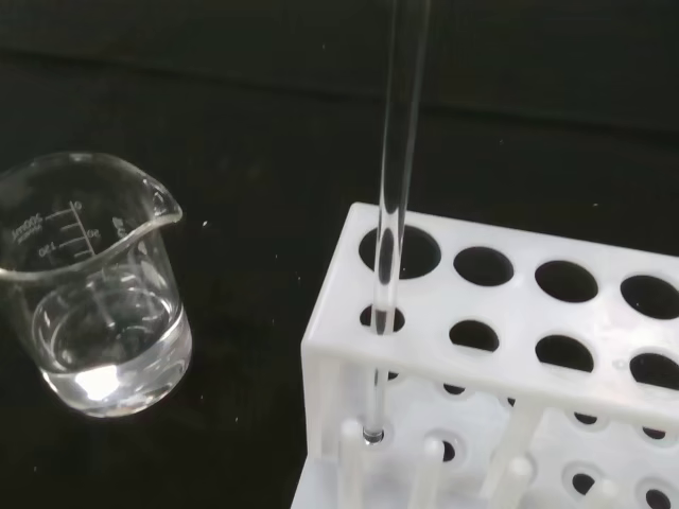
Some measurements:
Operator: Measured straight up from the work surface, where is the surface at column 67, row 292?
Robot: 0.070 m
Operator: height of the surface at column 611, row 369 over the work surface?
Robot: 0.089 m
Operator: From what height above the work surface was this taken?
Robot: 0.263 m
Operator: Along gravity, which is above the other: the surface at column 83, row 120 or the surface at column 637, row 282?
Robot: the surface at column 637, row 282
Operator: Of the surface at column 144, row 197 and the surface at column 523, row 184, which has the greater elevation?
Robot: the surface at column 144, row 197
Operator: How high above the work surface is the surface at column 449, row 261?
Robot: 0.089 m
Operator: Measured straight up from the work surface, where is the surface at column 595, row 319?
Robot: 0.089 m
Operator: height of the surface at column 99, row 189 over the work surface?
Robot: 0.080 m
